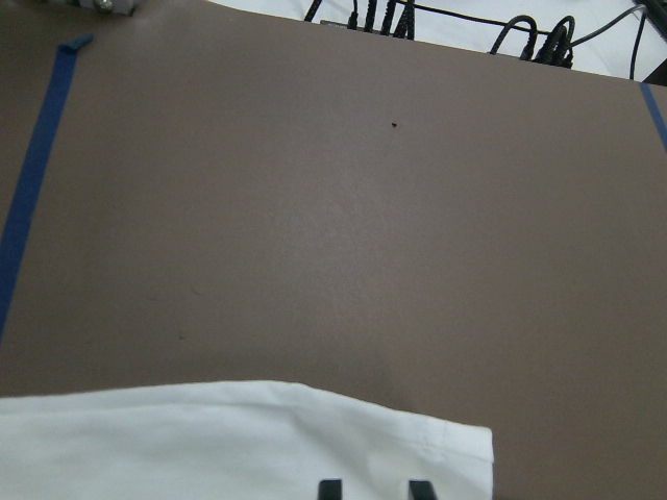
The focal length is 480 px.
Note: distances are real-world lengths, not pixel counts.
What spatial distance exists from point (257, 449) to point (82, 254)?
11.6cm

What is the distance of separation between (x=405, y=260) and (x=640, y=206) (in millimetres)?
180

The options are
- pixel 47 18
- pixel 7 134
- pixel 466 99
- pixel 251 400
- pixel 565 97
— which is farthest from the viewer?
pixel 565 97

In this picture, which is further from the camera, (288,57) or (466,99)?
(466,99)

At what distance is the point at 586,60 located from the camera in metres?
0.54

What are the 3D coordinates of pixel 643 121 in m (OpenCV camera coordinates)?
(0.234, -0.096, 0.363)

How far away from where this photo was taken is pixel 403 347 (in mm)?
234

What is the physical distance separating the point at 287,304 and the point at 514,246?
139 millimetres

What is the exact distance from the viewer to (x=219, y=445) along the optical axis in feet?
0.63

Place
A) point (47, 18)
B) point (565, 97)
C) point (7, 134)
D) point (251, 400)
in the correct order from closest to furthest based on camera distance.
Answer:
1. point (251, 400)
2. point (7, 134)
3. point (47, 18)
4. point (565, 97)

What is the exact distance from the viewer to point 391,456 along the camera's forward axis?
20.5 cm

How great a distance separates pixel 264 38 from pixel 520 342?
238mm

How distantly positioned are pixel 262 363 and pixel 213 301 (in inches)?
1.42

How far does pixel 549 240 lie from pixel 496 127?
0.09m

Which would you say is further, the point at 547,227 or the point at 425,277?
the point at 547,227

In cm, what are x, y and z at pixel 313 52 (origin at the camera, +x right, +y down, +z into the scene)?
(-1.4, -12.6, 31.1)

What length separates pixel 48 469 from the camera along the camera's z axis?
6.92 inches

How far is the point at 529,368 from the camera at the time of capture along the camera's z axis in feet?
0.80

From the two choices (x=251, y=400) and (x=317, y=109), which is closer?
(x=251, y=400)

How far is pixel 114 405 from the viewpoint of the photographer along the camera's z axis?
0.19 metres

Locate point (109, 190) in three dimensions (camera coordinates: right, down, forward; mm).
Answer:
(-109, -28, 234)

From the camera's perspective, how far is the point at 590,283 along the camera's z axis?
11.01 inches

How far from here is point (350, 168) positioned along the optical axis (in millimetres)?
276
